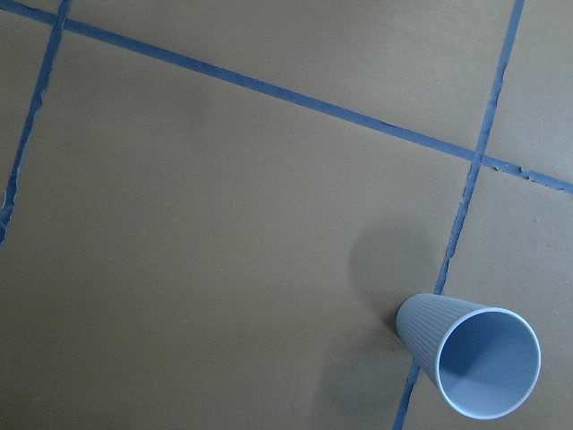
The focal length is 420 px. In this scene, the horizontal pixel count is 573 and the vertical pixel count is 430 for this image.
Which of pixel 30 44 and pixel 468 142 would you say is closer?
pixel 30 44

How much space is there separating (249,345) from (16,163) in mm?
258

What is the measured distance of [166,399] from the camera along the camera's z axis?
37.9 centimetres

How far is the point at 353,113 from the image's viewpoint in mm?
390

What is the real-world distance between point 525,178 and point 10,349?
507 mm

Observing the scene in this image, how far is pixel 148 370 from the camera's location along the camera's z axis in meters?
0.375

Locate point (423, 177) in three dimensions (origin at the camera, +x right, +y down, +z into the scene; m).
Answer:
(0.132, -0.038, 0.402)

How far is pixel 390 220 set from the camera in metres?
0.399

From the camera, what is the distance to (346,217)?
39.4 centimetres

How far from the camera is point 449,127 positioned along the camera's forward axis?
0.403 metres

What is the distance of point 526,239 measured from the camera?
1.374 feet

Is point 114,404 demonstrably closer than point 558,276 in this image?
Yes

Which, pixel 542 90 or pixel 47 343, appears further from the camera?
pixel 542 90

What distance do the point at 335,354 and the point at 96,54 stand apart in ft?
1.135

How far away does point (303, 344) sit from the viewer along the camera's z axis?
0.393m

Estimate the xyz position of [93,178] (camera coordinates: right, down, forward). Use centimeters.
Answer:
(-16.8, -3.4, 36.3)

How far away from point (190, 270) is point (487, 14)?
1.231 ft

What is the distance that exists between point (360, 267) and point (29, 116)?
322mm

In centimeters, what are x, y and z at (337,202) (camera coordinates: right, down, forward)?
(4.8, -1.5, 39.2)

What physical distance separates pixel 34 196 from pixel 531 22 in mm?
494

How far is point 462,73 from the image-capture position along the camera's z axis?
403 millimetres
